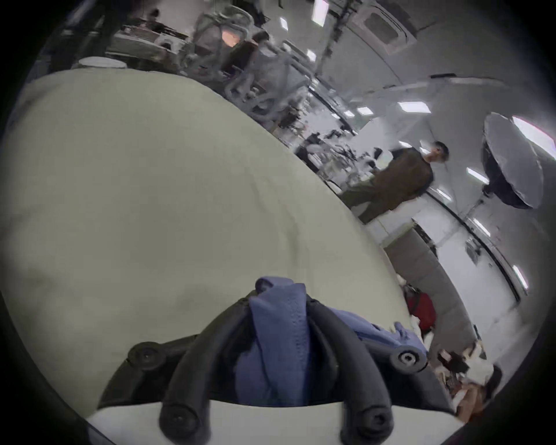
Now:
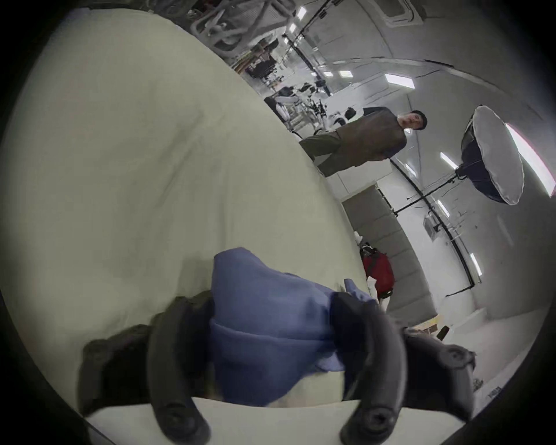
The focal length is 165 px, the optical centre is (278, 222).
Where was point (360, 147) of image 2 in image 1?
[394, 191]
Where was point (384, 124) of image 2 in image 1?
[412, 164]
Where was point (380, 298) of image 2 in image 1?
[424, 334]
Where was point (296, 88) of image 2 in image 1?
[322, 134]
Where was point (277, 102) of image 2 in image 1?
[309, 151]
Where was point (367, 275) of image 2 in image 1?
[411, 315]
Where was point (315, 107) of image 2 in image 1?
[345, 152]
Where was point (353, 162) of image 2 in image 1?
[389, 206]
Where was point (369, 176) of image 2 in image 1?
[406, 214]
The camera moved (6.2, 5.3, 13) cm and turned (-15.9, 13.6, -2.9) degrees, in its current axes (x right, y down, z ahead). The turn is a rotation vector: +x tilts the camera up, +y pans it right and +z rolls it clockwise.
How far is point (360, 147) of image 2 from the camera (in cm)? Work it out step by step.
In image 1: (394, 191)
Lens distortion: too large to triangulate
Depth ~ 122.1 cm
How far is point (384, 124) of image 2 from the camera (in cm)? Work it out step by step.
In image 1: (412, 164)
Lens distortion: too large to triangulate
Depth ~ 107.1 cm
